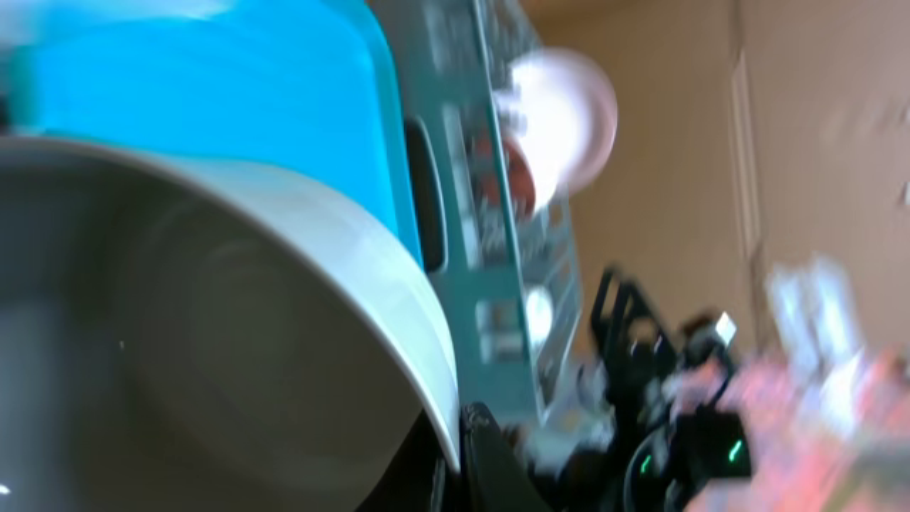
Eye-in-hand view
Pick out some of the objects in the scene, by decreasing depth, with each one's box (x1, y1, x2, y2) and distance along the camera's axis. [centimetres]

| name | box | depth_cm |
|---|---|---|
| gray plastic dish rack | [371, 0, 582, 422] | 43.2 |
| blue cutting board | [11, 0, 421, 263] | 32.2 |

